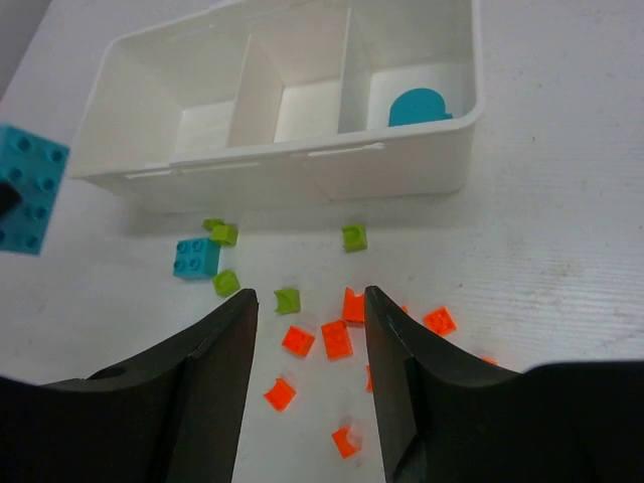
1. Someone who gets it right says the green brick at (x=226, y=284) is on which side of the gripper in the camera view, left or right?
Left.
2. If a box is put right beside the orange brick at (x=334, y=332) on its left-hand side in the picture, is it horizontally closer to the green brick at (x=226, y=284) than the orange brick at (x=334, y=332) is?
Yes.
